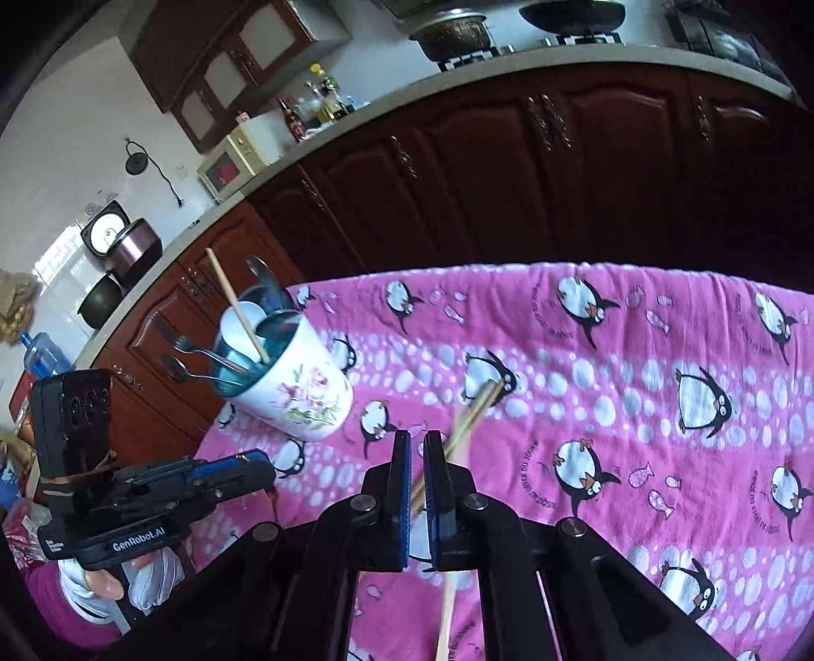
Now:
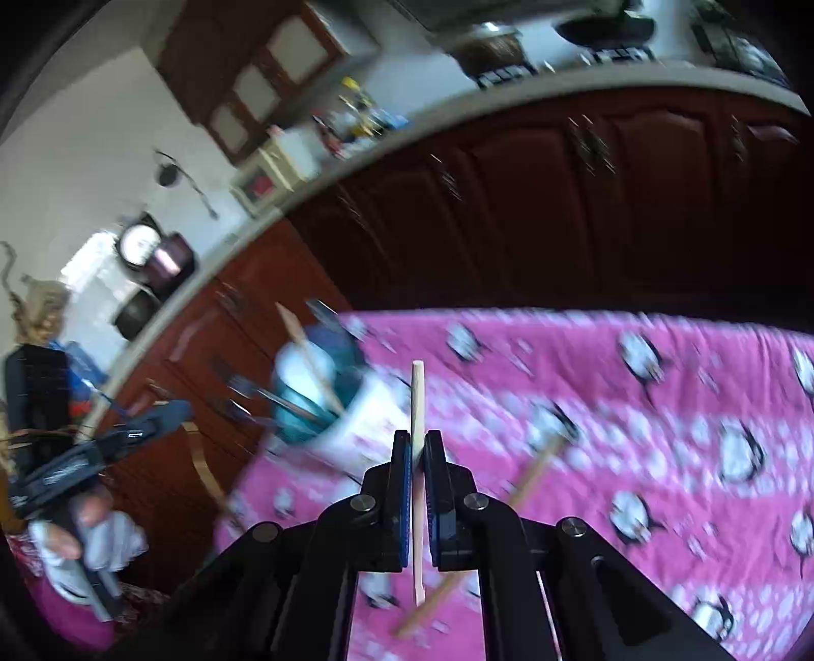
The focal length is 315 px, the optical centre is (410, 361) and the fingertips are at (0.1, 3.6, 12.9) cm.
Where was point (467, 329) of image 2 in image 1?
[401, 282]
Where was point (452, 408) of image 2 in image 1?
[389, 364]
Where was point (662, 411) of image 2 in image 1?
[608, 355]
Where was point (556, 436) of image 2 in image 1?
[492, 385]
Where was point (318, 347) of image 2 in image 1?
[257, 304]
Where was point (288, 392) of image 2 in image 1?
[230, 353]
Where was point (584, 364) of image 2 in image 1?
[520, 310]
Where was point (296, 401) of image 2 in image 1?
[235, 360]
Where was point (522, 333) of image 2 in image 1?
[454, 283]
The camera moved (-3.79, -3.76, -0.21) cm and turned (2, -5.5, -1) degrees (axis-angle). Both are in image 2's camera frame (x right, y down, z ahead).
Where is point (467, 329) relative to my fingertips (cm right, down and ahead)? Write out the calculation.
In image 1: (401, 282)
Lens distortion: small
With the camera's turn undone = (401, 282) rotated by (-2, 5.5, 1) degrees = (433, 294)
Shift in y = 294 - 329 = -35 px
Pixels from centre = 294 - 361 = -67 px
Depth = (focal length · move down - pixels from centre · move ahead) / shift = (315 · (-3.76) - (-67) · (-0.21)) / (-35) = (-1184.4 - 14.07) / (-35) = -1198.47 / (-35) = 34.2 cm
Right of the camera ≈ 6.3 cm
Down from the camera ≈ -3.5 cm
From the fingertips = (right, down, depth) - fingertips = (6.3, -3.5, 34.2) - (0.1, 3.6, 12.9) = (6.2, -7.1, 21.3) cm
Between the fingers? no
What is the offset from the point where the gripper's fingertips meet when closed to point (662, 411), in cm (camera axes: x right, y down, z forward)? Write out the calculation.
In image 1: (608, 355)
Lens distortion: too large to triangulate
Depth ≈ 20.5 cm
Right of the camera ≈ 21.9 cm
Down from the camera ≈ 4.3 cm
From the fingertips = (right, down, depth) - fingertips = (21.9, 4.3, 20.5) - (0.1, 3.6, 12.9) = (21.8, 0.7, 7.6) cm
Between the fingers? no
